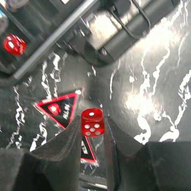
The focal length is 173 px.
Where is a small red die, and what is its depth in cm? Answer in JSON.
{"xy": [92, 122], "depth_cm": 14.0}
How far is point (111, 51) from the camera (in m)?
0.199
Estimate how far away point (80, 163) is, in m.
0.266
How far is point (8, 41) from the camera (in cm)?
19.8
